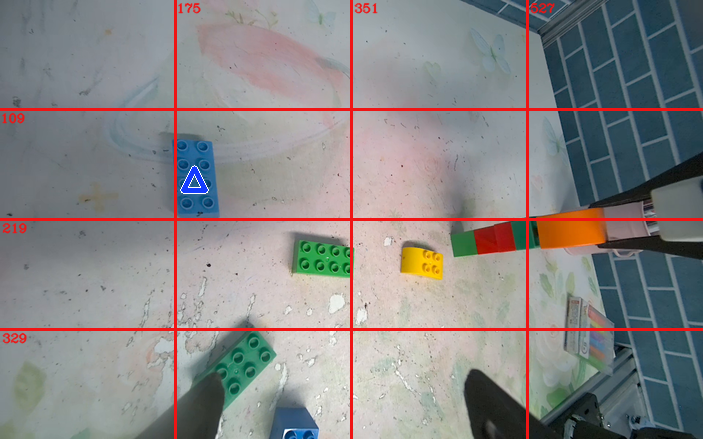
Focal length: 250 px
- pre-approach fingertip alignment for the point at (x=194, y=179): 0.131 m to the left, then 0.031 m up
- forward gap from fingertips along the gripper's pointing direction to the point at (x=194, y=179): 0.152 m
